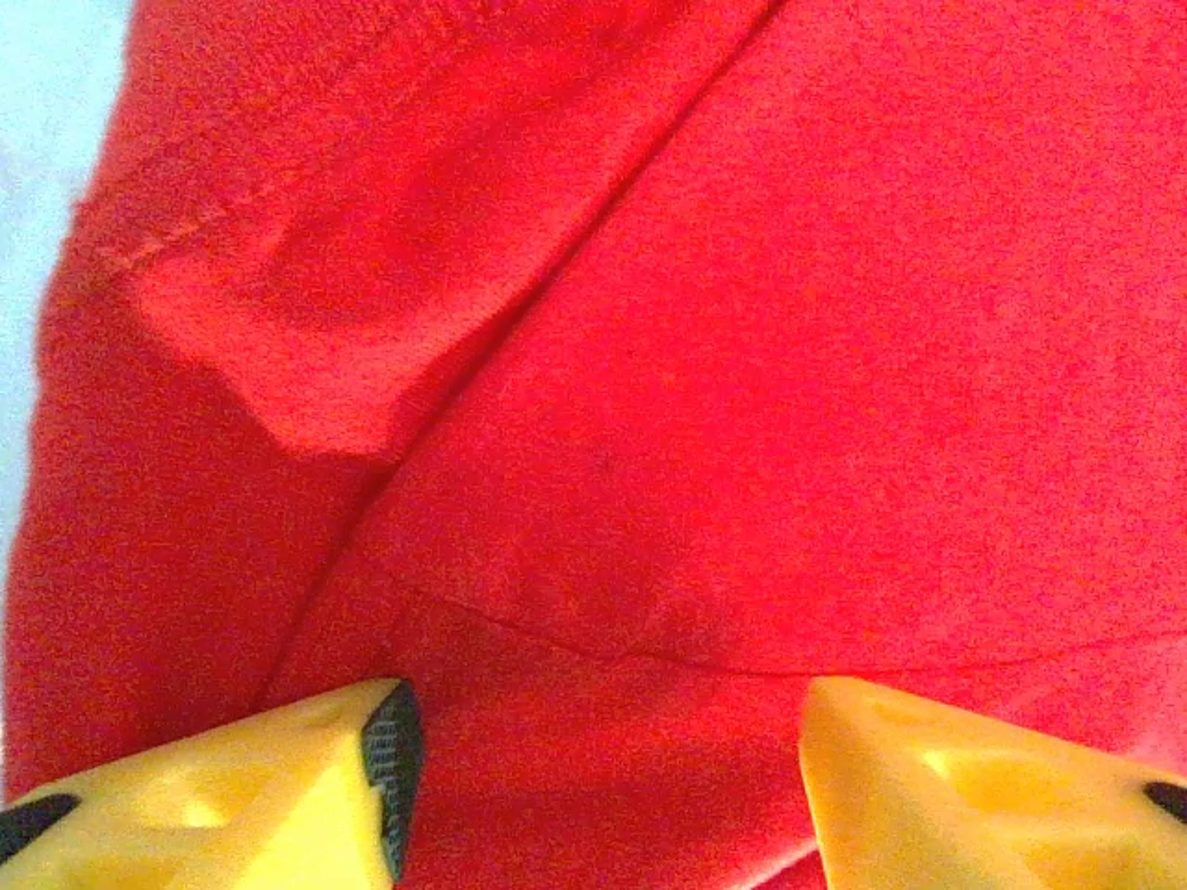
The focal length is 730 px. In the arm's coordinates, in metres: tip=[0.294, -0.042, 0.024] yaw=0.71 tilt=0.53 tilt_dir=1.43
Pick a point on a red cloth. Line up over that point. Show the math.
Red cloth: pixel (603, 371)
Spot straight below the gripper: (606, 715)
Offset right in the image ≈ 0.001 m
Offset up in the image ≈ 0.044 m
Image right, in the arm's axes = (cos(yaw), sin(yaw)) = (cos(0.71), sin(0.71)) = (0.758, 0.652)
Image up, in the arm's axes = (-sin(yaw), cos(yaw)) = (-0.652, 0.758)
Move = offset right · image right + offset up · image up = 0.001 · (0.758, 0.652) + 0.044 · (-0.652, 0.758) = (-0.028, 0.034) m
New position = tip + move = (0.294, -0.042) + (-0.028, 0.034) = (0.266, -0.008) m
Length of the move = √((-0.028)² + 0.034²) = 0.044 m
Already lined up (within 0.02 m)? 0.044 ≥ 0.02, so no
